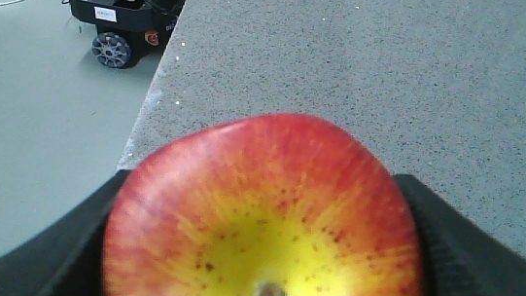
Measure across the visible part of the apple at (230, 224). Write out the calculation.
True span ≈ 5.8 cm
Opposite edges: (106, 224), (413, 224)
Span in the image = 413 − 106 = 307 px
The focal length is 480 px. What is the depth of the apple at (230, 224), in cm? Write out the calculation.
Depth = focal length × true span ÷ span in the image = 480 × 5.8 ÷ 307 = 9.1 cm
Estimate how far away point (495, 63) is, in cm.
67.4
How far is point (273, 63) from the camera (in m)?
0.639
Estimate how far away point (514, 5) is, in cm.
80.8
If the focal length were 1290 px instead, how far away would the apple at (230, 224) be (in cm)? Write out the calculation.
Depth = focal length × true span ÷ span in the image = 1290 × 5.8 ÷ 307 = 24.4 cm
